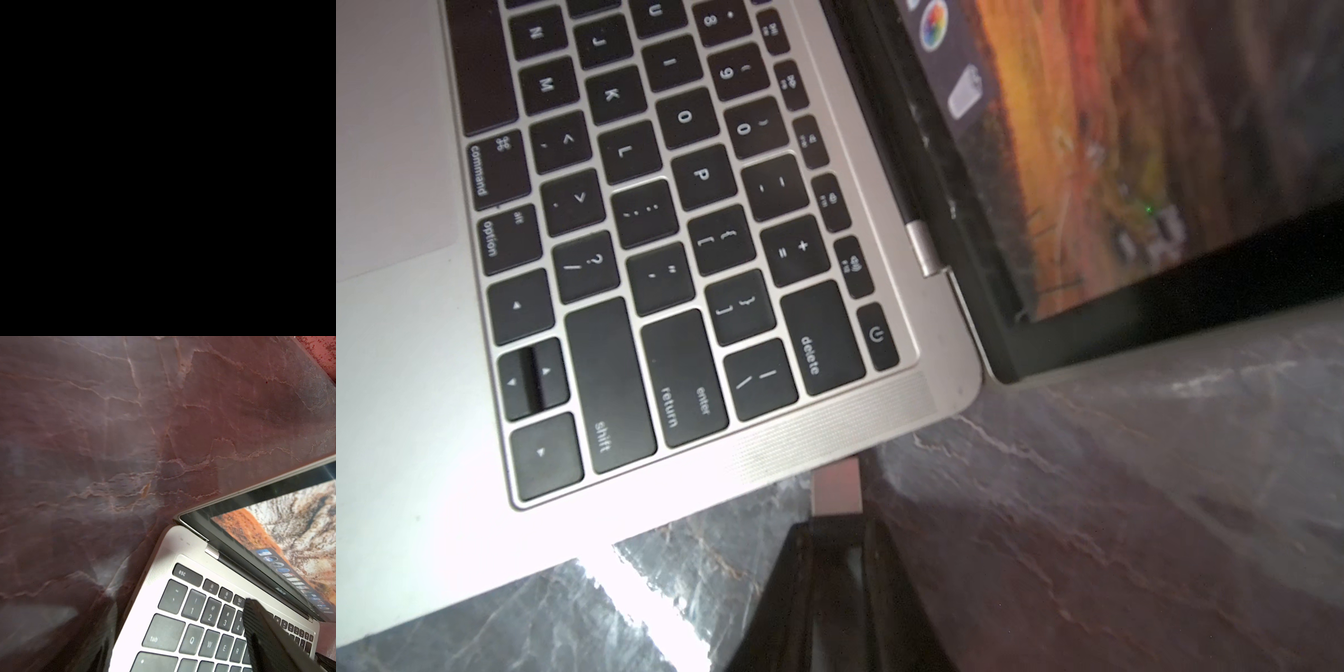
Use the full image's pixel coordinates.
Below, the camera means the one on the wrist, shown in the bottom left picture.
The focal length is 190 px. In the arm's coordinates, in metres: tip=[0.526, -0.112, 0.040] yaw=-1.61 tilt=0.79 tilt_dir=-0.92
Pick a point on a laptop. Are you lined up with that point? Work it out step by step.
Laptop: at (167, 557)
Where the gripper would land if it went straight down: (163, 596)
Offset right in the image: about 0.003 m
Offset up in the image: about 0.021 m
Image right, in the arm's axes = (cos(yaw), sin(yaw)) = (cos(-1.61), sin(-1.61)) = (-0.039, -0.999)
Image up, in the arm's axes = (-sin(yaw), cos(yaw)) = (0.999, -0.039)
Move = offset right * image right + offset up * image up = 0.003 * (-0.039, -0.999) + 0.021 * (0.999, -0.039) = (0.021, -0.004) m
New position = tip + move = (0.526, -0.112) + (0.021, -0.004) = (0.547, -0.116) m
Length of the move = sqrt(0.021^2 + (-0.004)^2) = 0.021 m
Lined up (within 0.02 m)? 0.021 >= 0.02, so no
